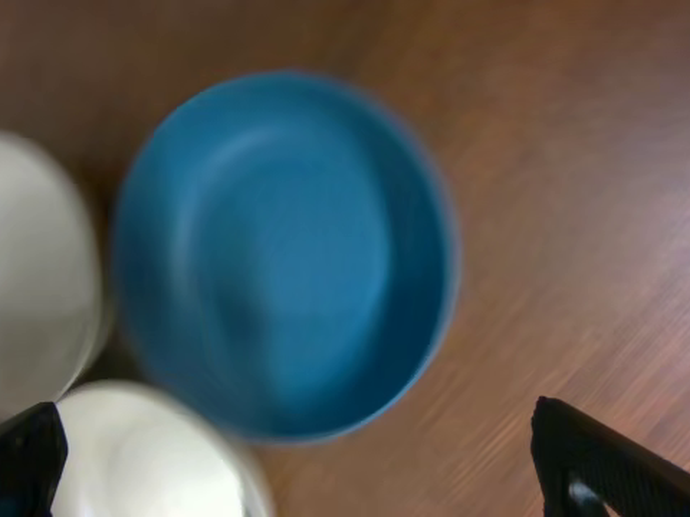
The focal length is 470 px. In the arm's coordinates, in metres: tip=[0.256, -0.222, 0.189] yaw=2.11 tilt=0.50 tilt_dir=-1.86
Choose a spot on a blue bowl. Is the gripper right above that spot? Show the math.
Blue bowl: pixel (286, 237)
Going straight down, the gripper lands at: (403, 297)
Offset right in the picture ≈ -0.074 m
Offset up in the picture ≈ 0.034 m
Picture right, in the arm's axes = (cos(yaw), sin(yaw)) = (cos(2.11), sin(2.11)) = (-0.513, 0.858)
Picture up, in the arm's axes = (-sin(yaw), cos(yaw)) = (-0.858, -0.513)
Move = offset right * picture right + offset up * picture up = -0.074 * (-0.513, 0.858) + 0.034 * (-0.858, -0.513) = (0.009, -0.081) m
Target = tip + move = (0.256, -0.222) + (0.009, -0.081) = (0.265, -0.303) m
Length of the move = sqrt(0.009^2 + (-0.081)^2) = 0.081 m
Lined up (within 0.02 m)? 0.081 >= 0.02, so no
